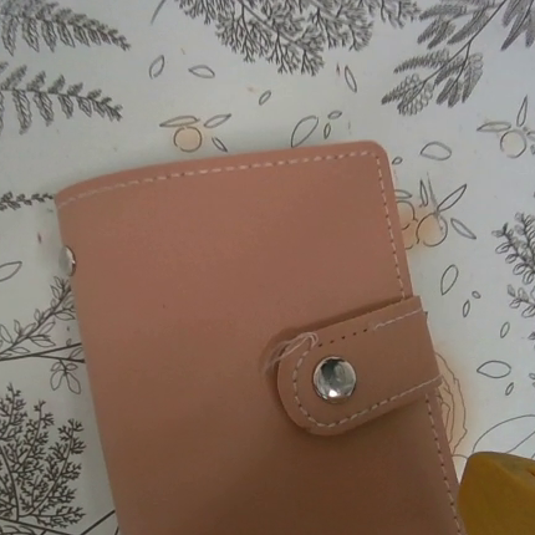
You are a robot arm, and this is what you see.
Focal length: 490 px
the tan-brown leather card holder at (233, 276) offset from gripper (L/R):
Right: 0.1 inches
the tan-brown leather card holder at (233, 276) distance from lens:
4.3 inches
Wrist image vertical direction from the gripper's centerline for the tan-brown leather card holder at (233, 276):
Up
